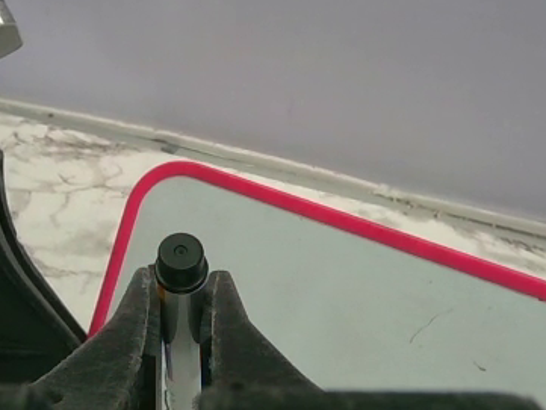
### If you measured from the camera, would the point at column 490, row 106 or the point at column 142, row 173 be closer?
In the comparison between the point at column 490, row 106 and the point at column 142, row 173, the closer to the camera is the point at column 490, row 106.

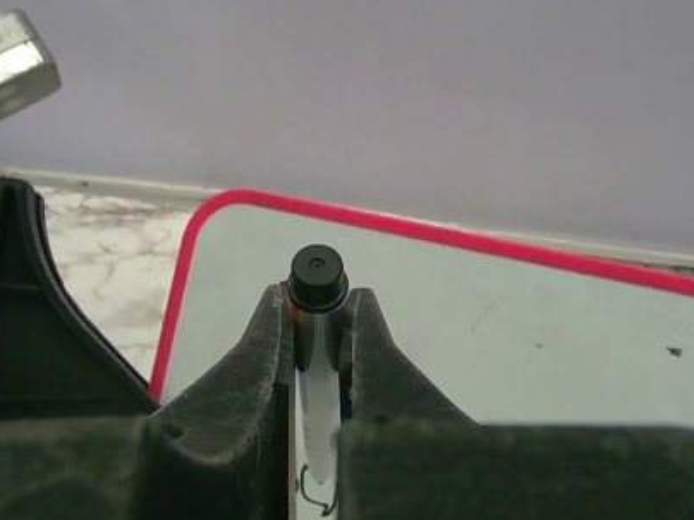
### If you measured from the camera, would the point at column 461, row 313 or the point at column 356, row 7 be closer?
In the comparison between the point at column 461, row 313 and the point at column 356, row 7, the closer to the camera is the point at column 461, row 313.

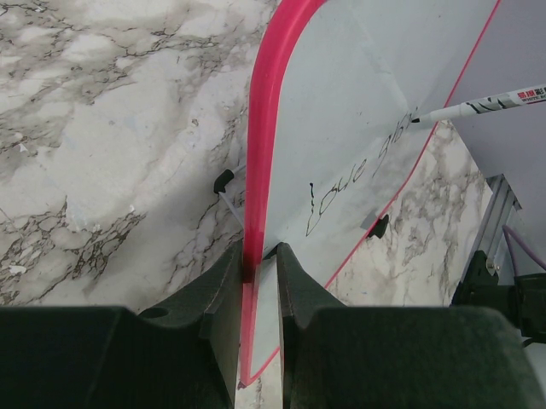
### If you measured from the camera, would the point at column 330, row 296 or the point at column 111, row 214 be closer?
In the comparison between the point at column 330, row 296 and the point at column 111, row 214, the closer to the camera is the point at column 330, row 296.

